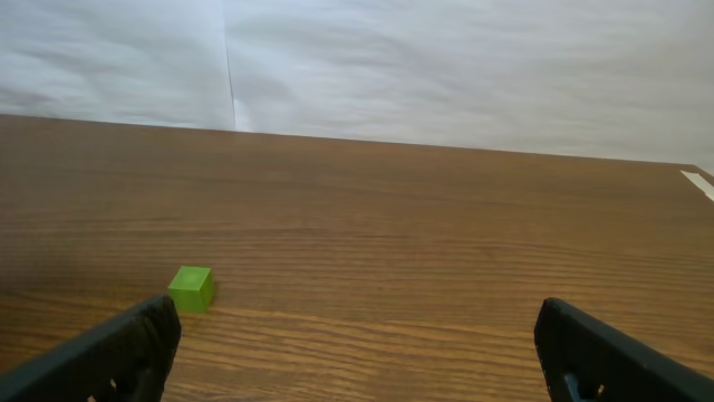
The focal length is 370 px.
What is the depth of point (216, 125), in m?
0.64
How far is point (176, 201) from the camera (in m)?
0.45
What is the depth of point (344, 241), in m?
0.40
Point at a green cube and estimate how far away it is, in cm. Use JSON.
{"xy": [191, 287], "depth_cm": 30.1}
